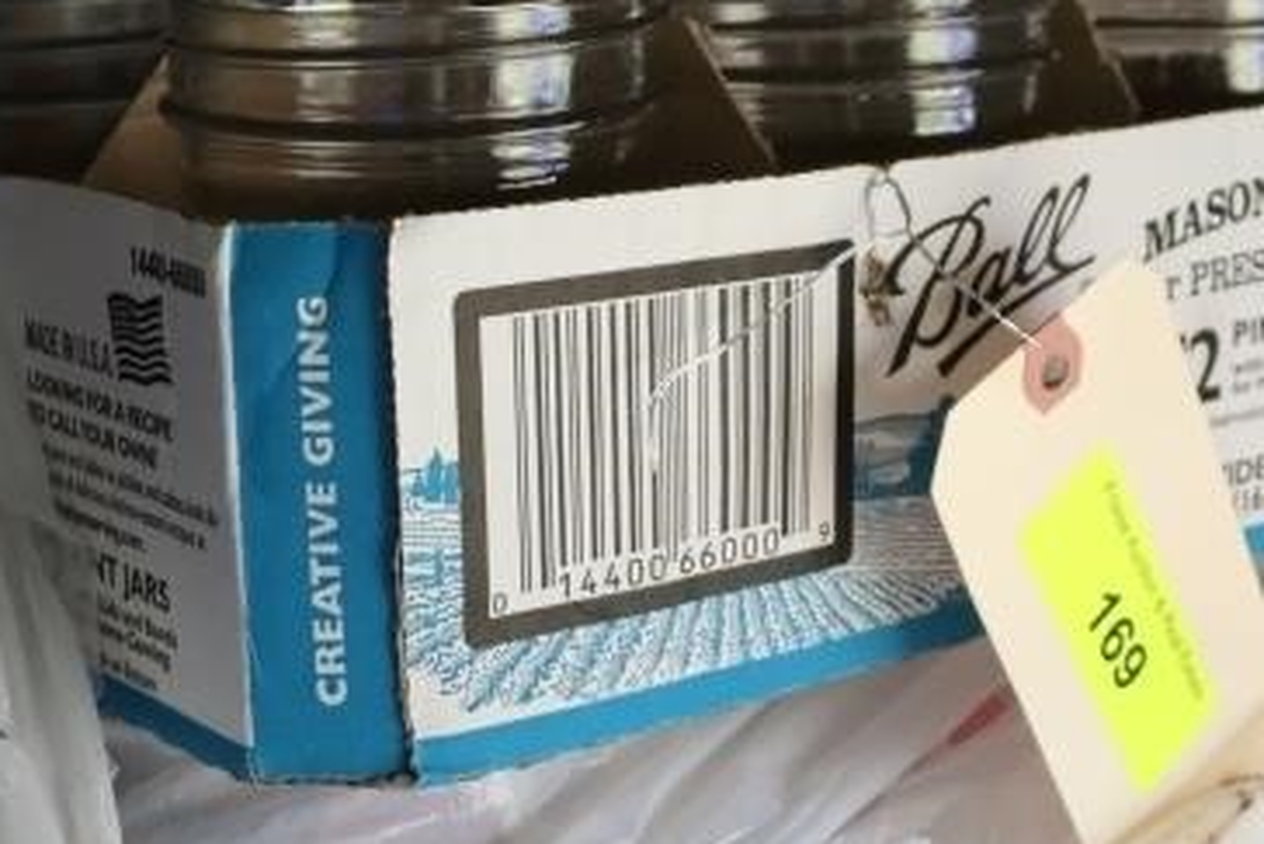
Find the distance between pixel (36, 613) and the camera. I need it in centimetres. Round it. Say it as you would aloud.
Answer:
Sixty-nine centimetres
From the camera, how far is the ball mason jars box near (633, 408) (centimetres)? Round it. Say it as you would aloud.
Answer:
Sixty-seven centimetres
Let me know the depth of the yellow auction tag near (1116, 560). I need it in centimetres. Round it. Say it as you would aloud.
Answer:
Seventy-four centimetres
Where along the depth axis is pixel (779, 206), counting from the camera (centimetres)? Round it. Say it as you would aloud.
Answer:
Sixty-nine centimetres
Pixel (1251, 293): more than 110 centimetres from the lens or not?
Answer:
No
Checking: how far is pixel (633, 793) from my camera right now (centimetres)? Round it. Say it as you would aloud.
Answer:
Seventy-four centimetres
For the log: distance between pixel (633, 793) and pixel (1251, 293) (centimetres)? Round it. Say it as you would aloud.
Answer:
Fourteen centimetres
